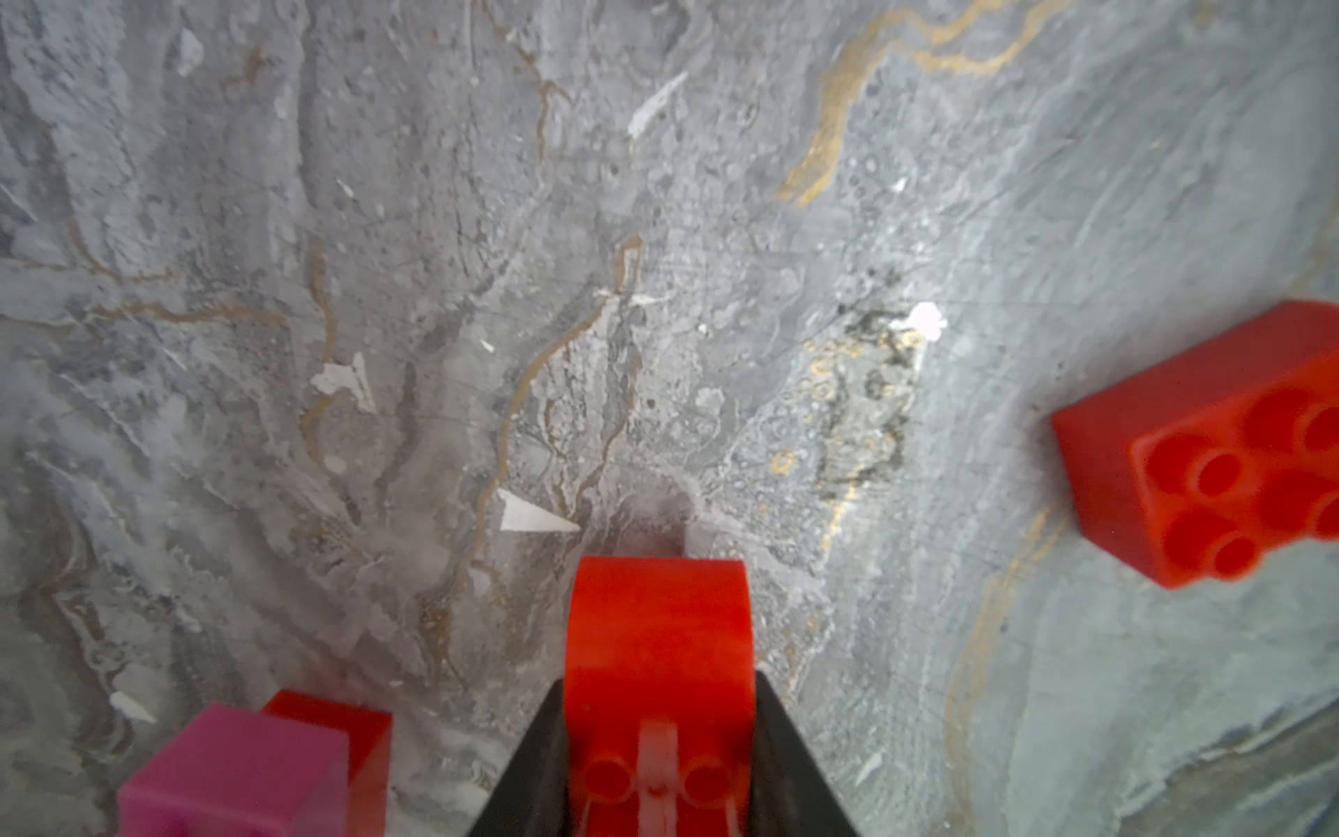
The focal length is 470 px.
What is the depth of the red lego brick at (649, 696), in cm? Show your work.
Physical size ≈ 3.2 cm
Edges: (564, 696), (754, 696)
Size in pixels = 754 - 564 = 190 px
Depth = focal length · physical size / size in pixels = 470 · 3.2 / 190 = 7.9 cm
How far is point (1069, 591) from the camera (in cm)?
10.9
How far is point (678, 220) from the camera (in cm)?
9.0
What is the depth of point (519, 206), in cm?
9.0
